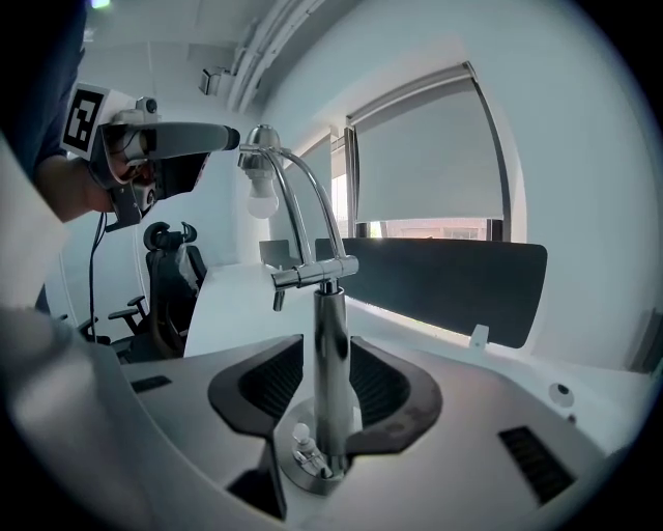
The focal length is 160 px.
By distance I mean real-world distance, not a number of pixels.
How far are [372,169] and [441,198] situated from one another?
16.08 inches

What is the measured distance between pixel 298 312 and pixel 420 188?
73.5 centimetres

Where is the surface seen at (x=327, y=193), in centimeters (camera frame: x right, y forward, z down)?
(-2.1, 95.6, -44.9)

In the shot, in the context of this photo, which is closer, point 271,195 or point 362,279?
point 271,195

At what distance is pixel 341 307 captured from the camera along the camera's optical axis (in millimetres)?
113

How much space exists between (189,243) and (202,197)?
62.2 cm

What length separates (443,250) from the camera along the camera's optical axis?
1.114 ft

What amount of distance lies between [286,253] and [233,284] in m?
0.413

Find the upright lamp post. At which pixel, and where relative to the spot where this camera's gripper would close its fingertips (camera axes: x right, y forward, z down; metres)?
(332, 333), offset (0.008, 0.004, 0.000)

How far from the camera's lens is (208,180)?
1.412 meters

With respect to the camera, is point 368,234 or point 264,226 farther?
point 264,226

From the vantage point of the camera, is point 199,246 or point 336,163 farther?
point 199,246

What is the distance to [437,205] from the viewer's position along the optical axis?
0.570m

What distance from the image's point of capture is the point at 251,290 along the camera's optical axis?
2.558 feet

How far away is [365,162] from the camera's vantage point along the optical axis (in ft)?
2.624

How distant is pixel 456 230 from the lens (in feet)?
2.354

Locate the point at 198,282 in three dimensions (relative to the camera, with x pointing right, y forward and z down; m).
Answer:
(-1.147, 1.108, 0.168)

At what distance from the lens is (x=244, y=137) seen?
1501 mm
